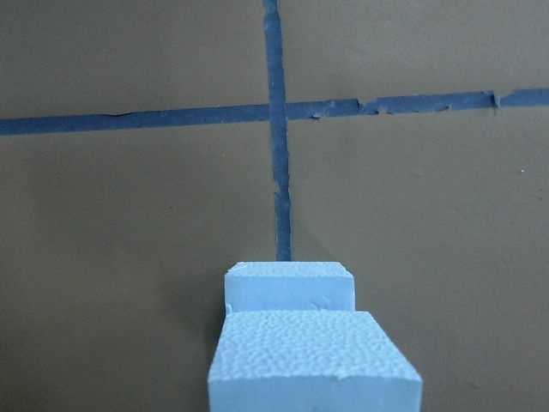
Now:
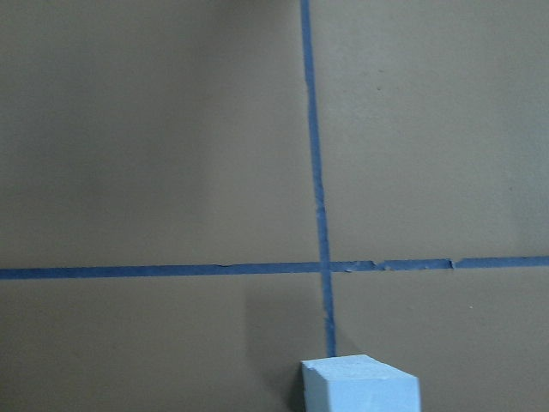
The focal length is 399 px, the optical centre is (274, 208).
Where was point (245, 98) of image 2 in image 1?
out of view
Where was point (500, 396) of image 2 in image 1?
[451, 324]
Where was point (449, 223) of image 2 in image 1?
[394, 36]
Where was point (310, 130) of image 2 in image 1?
out of view
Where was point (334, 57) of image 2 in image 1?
out of view
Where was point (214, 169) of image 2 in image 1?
out of view
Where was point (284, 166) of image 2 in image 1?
out of view
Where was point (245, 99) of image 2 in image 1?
out of view
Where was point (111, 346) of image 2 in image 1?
out of view
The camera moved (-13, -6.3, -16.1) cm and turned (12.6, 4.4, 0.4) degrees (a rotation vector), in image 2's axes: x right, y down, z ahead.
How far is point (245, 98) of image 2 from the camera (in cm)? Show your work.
Same point in image 1: out of view, so can't triangulate
Depth: about 43.4 cm
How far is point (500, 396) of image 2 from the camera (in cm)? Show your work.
Same point in image 1: (451, 324)
Lens distortion: small
With the camera's turn undone = (451, 324) rotated by (-12.6, -4.4, -0.4) degrees = (431, 420)
Parallax in x = 431 - 500 = -69 px
Pixels from centre = 431 - 274 = 157 px
Depth = (focal length * move right - pixels from centre * move ahead) / parallax = (399 * (-13) - 157 * (-16.1)) / (-69) = (-5187 - (-2527.7)) / (-69) = -2659.3 / (-69) = 38.5 cm
